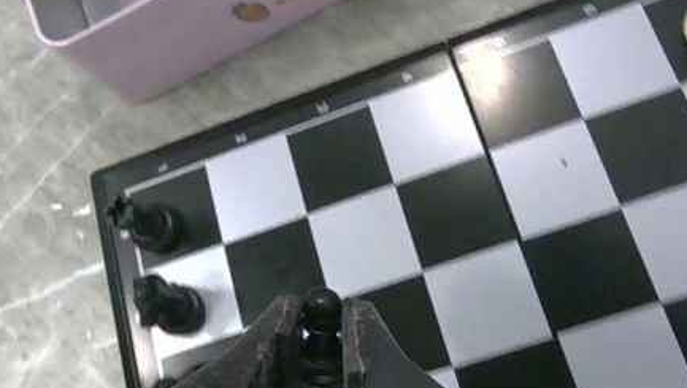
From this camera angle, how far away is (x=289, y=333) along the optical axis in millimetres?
128

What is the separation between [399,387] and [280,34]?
0.687 ft

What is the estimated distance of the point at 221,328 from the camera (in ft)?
0.76

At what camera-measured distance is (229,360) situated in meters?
0.11

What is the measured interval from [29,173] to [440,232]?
6.99 inches

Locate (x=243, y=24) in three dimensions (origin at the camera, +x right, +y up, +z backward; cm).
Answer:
(-3.8, 6.5, -26.7)

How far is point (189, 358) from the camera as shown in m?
0.23

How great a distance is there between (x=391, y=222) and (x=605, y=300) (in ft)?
0.23

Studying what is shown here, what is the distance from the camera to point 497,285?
0.21 m

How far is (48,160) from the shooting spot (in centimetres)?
29.0

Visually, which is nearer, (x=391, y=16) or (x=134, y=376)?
(x=134, y=376)

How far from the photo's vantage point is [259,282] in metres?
0.23

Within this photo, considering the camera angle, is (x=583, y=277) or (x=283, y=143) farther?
(x=283, y=143)

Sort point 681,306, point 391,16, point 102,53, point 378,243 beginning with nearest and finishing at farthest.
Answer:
point 681,306
point 378,243
point 102,53
point 391,16

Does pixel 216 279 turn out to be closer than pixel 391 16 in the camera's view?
Yes

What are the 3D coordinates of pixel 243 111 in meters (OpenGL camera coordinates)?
(-0.039, 0.032, -0.274)

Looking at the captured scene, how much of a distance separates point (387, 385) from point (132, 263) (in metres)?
0.17

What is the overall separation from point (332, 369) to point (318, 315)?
0.01 metres

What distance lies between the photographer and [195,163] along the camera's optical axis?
9.97 inches

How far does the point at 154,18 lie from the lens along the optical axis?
0.24m

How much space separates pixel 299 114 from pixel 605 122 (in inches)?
4.09

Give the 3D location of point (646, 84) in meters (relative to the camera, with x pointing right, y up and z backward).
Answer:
(0.098, 0.035, -0.222)

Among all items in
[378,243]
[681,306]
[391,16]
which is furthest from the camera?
[391,16]
